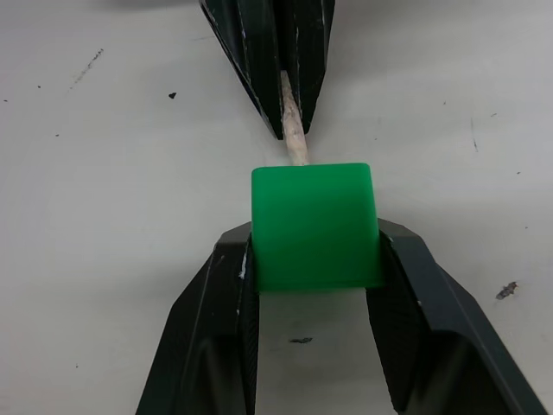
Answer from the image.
**Question:** What is the depth value of pixel (300, 260)? I need it in cm.
**Answer:** Approximately 7.4 centimeters.

**Question:** How much distance separates the camera from pixel (505, 252)? I need it in cm.
**Answer:** Pixel (505, 252) sits about 9.7 centimeters away.

**Question:** How far away does pixel (140, 222) sit from the point where this was shot? I need it in cm.
**Answer:** Its depth is about 10.1 centimeters.

**Question:** What's the camera depth reading for pixel (123, 317)? I need it in cm.
**Answer:** Approximately 9.4 centimeters.

**Question:** Does pixel (470, 225) lie beyond 22 centimeters of the camera? (yes/no)
**Answer:** No.

**Question:** When you look at this picture and think about how far things are from the camera, which would you say is nearer, pixel (85, 64) or pixel (542, 367)?
**Answer:** Pixel (542, 367), by the look of it.

